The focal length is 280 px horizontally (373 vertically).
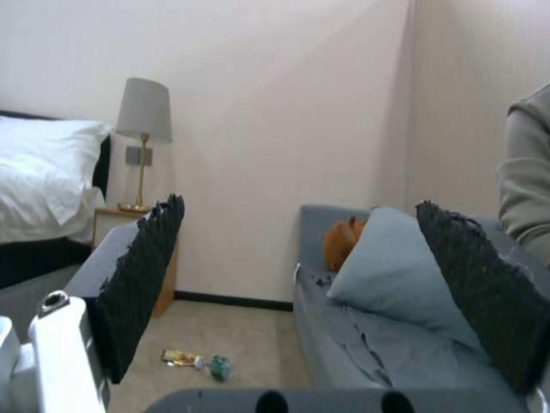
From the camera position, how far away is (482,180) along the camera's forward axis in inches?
52.29

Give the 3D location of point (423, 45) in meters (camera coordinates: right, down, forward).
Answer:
(1.035, -0.854, 1.934)

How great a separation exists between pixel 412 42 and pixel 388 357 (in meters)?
2.038

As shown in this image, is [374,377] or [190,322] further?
[190,322]

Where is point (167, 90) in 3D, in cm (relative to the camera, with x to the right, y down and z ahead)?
(-67.3, -55.2, 173.1)

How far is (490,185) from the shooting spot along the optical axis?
1.273 meters

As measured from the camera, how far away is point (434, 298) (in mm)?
800

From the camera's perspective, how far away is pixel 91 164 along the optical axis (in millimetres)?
1707

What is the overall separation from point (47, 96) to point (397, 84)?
2469mm

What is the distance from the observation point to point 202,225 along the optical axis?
1938mm

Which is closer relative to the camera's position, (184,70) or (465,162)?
(465,162)

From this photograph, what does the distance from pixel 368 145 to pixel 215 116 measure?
1.113 metres

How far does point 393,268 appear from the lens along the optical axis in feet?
2.899

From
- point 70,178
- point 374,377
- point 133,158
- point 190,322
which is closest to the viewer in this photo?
point 374,377

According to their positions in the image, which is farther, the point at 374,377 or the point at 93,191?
the point at 93,191

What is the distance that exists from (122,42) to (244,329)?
167.5 centimetres

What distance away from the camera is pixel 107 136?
6.121 ft

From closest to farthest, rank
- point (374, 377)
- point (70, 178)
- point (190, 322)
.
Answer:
point (374, 377) < point (70, 178) < point (190, 322)

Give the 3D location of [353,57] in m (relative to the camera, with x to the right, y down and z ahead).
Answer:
(0.579, -0.832, 2.042)

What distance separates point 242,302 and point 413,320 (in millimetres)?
1317

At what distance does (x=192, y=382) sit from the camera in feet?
3.573

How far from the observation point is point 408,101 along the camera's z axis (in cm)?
206.1

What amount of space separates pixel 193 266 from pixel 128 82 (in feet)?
3.118
